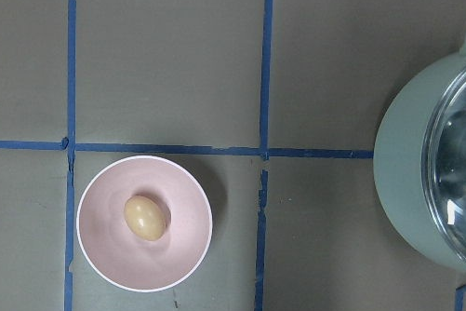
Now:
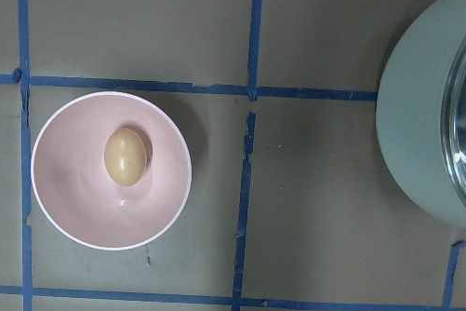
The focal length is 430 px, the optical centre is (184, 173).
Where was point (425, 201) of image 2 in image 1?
[422, 246]
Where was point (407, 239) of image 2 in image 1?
[414, 284]
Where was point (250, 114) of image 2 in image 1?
[263, 171]
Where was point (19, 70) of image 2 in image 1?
[67, 138]
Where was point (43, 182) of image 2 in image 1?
[85, 232]
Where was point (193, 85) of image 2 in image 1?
[213, 148]
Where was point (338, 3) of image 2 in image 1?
[334, 77]
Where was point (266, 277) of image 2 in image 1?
out of view
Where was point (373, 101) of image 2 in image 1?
[370, 159]
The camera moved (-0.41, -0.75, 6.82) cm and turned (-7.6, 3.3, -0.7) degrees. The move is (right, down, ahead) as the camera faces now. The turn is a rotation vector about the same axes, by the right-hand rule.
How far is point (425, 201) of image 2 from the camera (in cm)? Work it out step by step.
Same point in image 1: (422, 246)
Lens distortion: small
Corrected for the turn = (422, 246) rotated by (7.6, -3.3, 0.7) degrees = (387, 190)
Disparity in x = 387 - 425 = -38 px
Pixels from centre = 387 - 184 = 203 px
Depth = (focal length * move right - pixels from centre * move ahead) / disparity = (430 * (-0.41) - 203 * 6.82) / (-38) = (-176.3 - 1384.46) / (-38) = -1560.76 / (-38) = 41.1 cm
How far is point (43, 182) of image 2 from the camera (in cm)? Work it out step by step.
Same point in image 1: (85, 232)
Lens distortion: small
Corrected for the turn = (85, 232) rotated by (7.6, -3.3, 0.7) degrees = (59, 174)
Disparity in x = 59 - 43 = 16 px
Pixels from centre = 59 - 184 = -125 px
Depth = (focal length * move right - pixels from centre * move ahead) / disparity = (430 * (-0.41) - (-125) * 6.82) / 16 = (-176.3 - (-852.5)) / 16 = 676.2 / 16 = 42.3 cm
